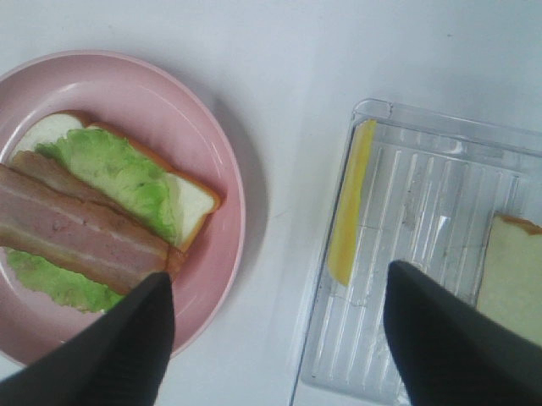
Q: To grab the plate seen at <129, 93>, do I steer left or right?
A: left
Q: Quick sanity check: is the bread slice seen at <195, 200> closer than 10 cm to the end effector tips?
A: nope
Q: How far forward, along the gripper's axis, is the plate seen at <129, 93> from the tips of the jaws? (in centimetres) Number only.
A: 18.6
